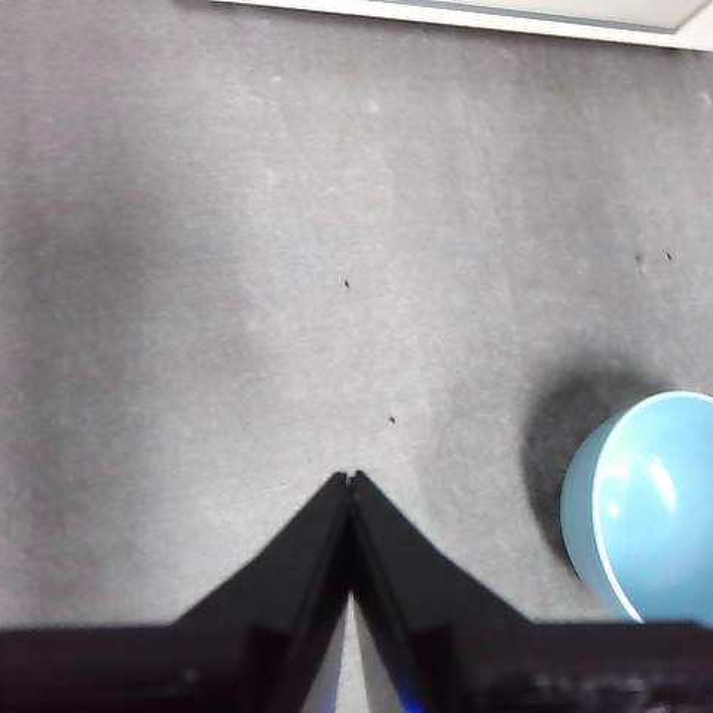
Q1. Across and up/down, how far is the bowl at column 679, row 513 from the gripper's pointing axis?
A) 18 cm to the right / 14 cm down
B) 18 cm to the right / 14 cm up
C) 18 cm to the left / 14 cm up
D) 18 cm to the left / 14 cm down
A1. A)

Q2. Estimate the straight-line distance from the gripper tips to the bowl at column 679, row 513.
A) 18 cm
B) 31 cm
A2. B)

